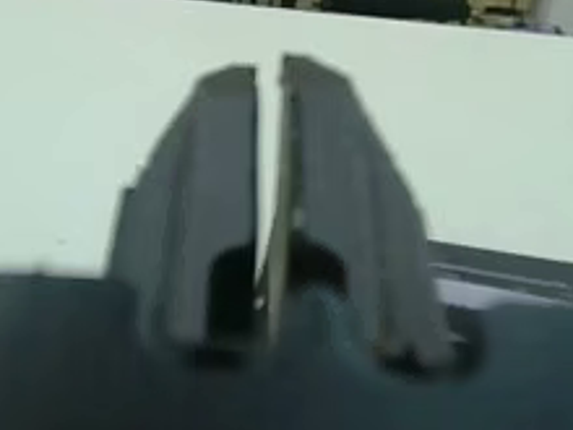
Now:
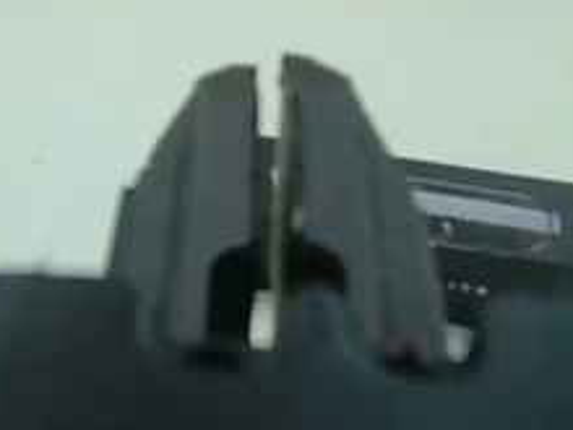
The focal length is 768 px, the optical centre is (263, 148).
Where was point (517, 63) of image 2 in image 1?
[533, 123]
